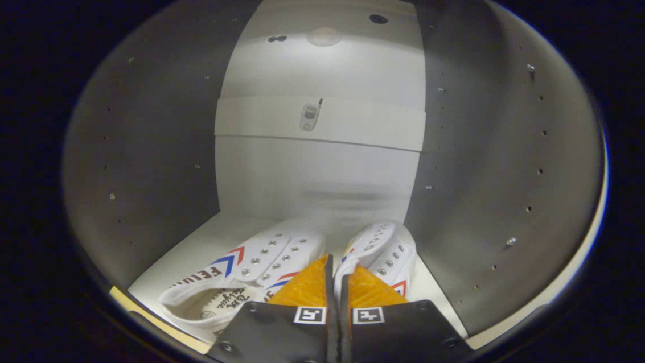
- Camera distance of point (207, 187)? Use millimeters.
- 271 millimeters
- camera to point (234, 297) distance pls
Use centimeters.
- 10.9 centimeters
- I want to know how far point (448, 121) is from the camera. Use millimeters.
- 174 millimeters
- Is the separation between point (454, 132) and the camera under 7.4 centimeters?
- nope
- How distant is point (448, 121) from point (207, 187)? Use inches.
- 14.5 inches
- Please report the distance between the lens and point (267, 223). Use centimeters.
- 29.1 centimeters
